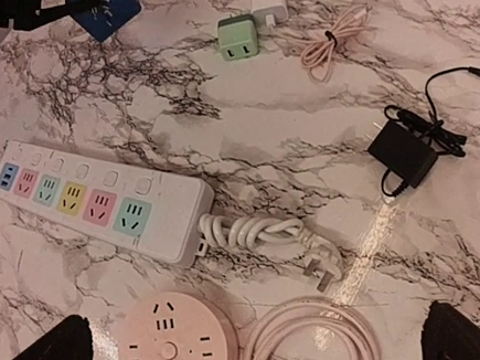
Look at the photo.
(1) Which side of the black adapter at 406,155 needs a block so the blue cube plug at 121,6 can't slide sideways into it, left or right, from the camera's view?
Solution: left
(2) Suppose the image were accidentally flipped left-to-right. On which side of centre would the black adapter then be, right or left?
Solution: left
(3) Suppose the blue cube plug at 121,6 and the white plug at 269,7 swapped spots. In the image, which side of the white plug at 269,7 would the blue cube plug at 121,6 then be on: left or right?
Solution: right
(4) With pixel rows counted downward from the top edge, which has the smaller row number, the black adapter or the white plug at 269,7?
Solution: the white plug
